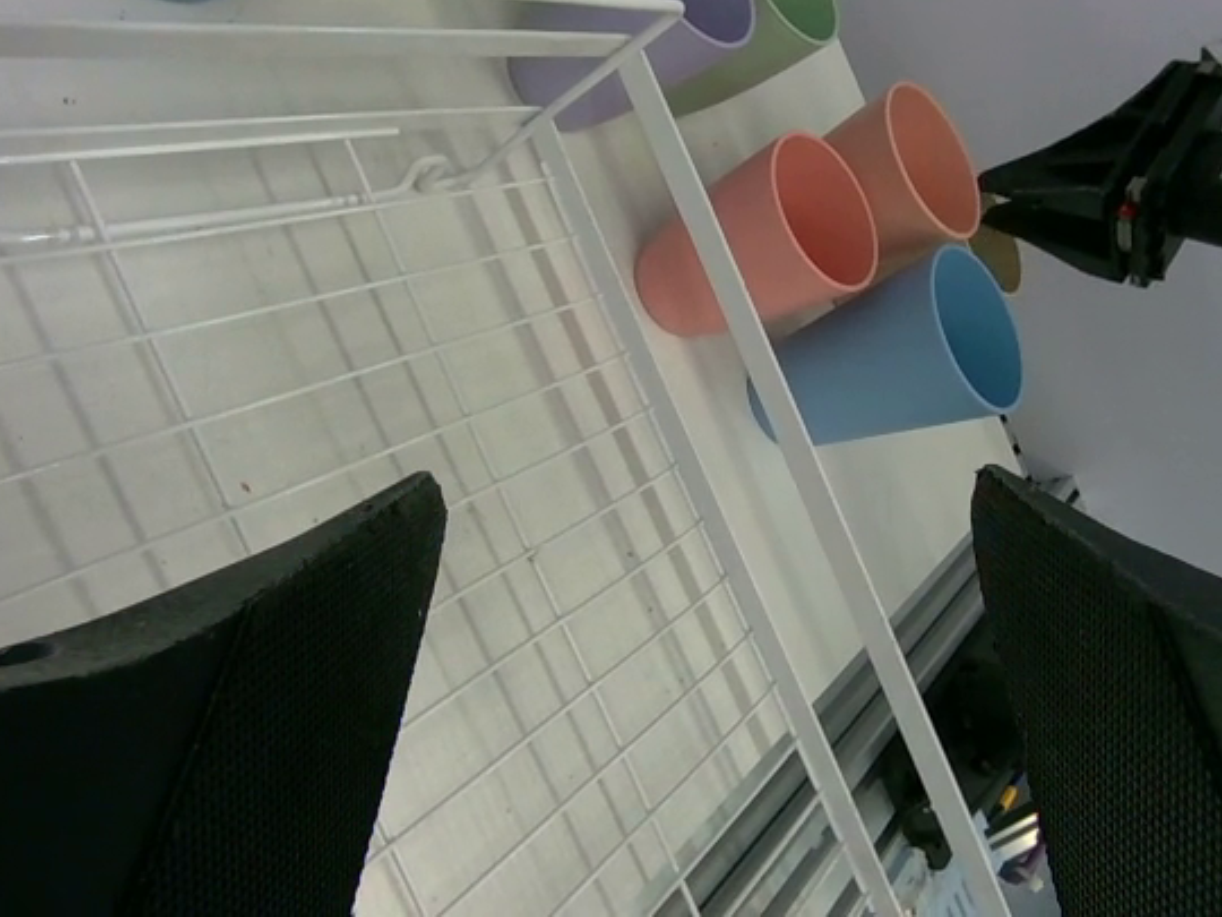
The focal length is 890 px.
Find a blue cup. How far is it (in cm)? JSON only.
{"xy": [919, 352], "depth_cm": 40.8}
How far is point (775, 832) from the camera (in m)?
0.41
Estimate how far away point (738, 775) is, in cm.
40.8
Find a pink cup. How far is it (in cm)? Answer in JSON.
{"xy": [775, 209], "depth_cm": 37.6}
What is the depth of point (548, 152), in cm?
36.8
